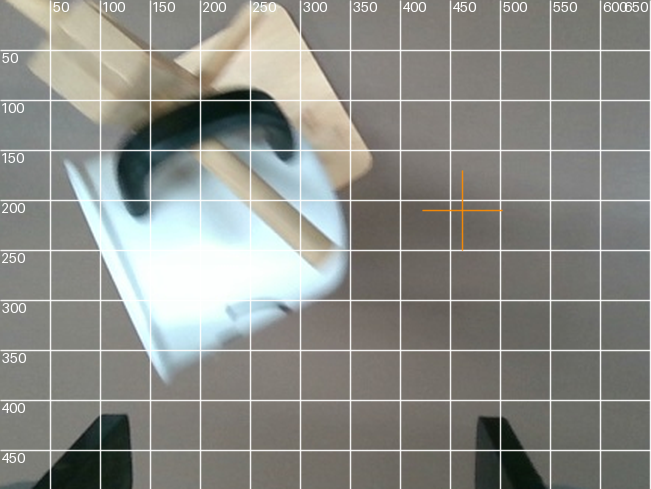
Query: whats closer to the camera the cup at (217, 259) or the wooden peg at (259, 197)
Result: The wooden peg.
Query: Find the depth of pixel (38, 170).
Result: 0.505m.
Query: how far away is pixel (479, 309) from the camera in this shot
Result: 0.519m.
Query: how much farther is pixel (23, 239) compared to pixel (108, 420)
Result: 0.365m.
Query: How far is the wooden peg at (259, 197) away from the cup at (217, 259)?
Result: 0.041m.
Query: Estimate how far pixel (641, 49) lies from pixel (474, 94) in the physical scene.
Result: 0.149m.
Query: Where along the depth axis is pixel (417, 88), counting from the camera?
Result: 0.495m.
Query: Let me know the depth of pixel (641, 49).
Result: 0.490m.
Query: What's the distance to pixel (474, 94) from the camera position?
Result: 0.495m.
